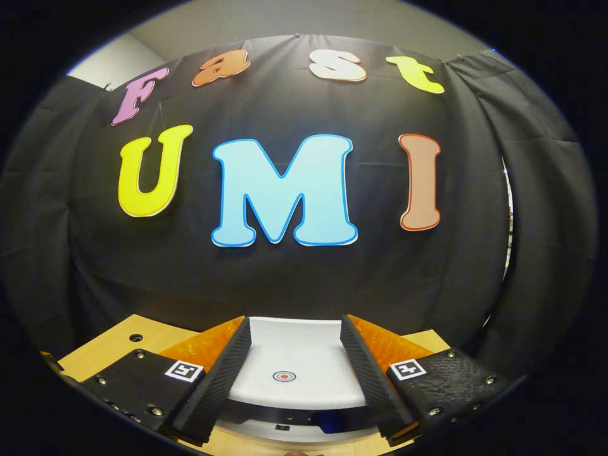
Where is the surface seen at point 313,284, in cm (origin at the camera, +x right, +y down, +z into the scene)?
(2.5, 16.0, 48.4)

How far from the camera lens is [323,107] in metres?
0.436

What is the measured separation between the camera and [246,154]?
0.433m

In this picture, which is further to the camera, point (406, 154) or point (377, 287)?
point (377, 287)

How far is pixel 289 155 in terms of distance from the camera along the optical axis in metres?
0.435

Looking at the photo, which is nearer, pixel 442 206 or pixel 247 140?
pixel 247 140

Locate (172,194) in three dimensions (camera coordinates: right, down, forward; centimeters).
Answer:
(-33.8, -10.1, 43.5)

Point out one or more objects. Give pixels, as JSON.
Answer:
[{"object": "white lid", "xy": [293, 358]}, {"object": "blue pop can", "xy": [331, 419]}]

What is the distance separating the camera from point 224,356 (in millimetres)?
80

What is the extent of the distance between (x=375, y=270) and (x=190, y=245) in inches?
19.26

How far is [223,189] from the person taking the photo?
17.37 inches

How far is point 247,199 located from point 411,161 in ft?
1.399

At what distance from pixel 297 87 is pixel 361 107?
188mm

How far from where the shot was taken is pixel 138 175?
43.0 cm

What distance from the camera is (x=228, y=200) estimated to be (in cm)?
44.2

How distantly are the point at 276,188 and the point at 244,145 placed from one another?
5.83 inches

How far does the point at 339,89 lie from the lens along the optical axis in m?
0.434
